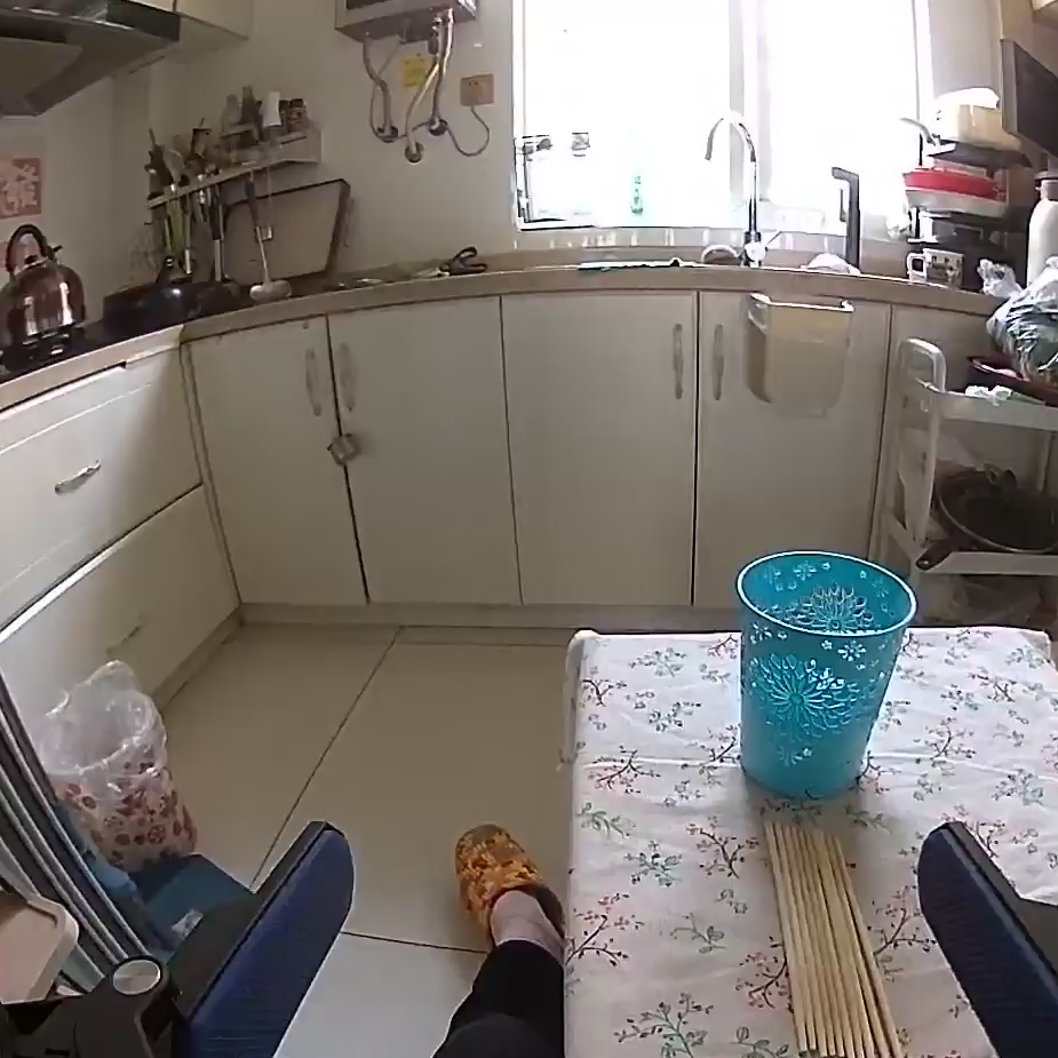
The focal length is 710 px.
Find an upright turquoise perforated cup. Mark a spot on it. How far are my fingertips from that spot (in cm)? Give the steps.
Where the fingertips would meet: at (628, 815), depth ≈ 13.1 cm
Upright turquoise perforated cup: at (821, 689), depth ≈ 47.1 cm
Forward = object depth - fingertip depth = 47.1 - 13.1 = 34.0 cm
Right of the fingertips ≈ 13.2 cm
Down from the fingertips ≈ 0.5 cm
Distance = √(forward² + right² + down²) = √(34.0² + 13.2² + 0.5²) = 36.5 cm
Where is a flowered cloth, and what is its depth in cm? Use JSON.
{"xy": [1001, 756], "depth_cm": 56.6}
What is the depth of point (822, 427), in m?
1.307
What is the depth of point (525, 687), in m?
1.419
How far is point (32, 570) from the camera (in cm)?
88.5
